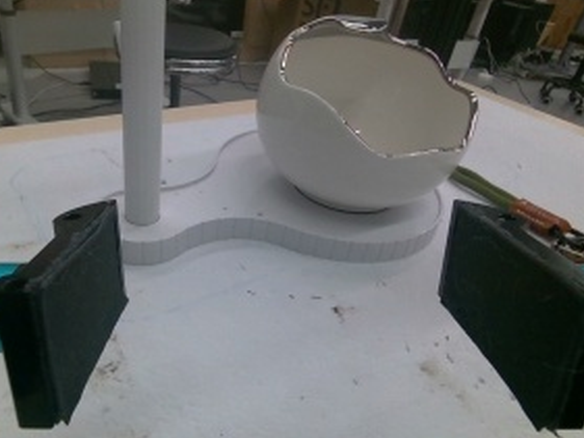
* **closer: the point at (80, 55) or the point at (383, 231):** The point at (383, 231)
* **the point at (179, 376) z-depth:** 19.1cm
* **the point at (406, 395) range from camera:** 20.9cm
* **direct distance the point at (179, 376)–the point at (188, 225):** 9.6cm
